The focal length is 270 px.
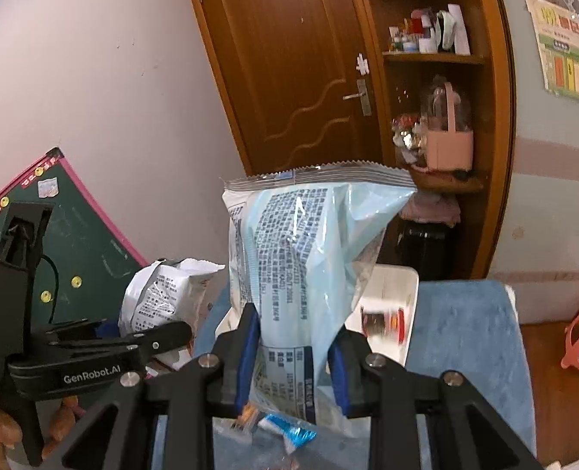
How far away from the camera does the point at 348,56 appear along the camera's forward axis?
1.050 metres

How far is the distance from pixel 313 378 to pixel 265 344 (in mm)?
25

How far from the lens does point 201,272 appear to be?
195 mm

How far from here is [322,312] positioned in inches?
3.69

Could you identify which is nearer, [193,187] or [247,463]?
[247,463]

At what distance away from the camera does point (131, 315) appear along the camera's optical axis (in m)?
0.173

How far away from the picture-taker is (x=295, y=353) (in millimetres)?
98

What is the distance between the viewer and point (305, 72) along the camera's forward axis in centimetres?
117.5

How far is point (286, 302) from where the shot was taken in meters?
0.099

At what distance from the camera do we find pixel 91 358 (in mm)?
92

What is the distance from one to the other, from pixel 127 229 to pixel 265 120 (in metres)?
0.965

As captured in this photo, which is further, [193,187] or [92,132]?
[193,187]

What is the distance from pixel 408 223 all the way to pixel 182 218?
1045 millimetres

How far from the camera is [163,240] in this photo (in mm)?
1070

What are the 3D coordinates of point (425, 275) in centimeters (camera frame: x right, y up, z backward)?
(67.3, -19.5, -117.1)

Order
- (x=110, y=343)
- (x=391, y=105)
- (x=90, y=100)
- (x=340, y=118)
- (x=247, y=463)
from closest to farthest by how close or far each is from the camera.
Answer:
(x=110, y=343) < (x=247, y=463) < (x=90, y=100) < (x=391, y=105) < (x=340, y=118)

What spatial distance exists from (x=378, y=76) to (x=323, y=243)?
1.296 meters

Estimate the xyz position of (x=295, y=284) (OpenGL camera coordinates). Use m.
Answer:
(0.002, -0.019, -0.098)

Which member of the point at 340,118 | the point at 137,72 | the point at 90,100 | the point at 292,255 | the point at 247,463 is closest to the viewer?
the point at 292,255

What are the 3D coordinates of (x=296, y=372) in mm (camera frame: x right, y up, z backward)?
(3, -57, -98)

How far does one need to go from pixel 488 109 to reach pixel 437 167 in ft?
1.011

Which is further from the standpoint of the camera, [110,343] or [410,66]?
[410,66]

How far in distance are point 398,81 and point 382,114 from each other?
19.6 centimetres
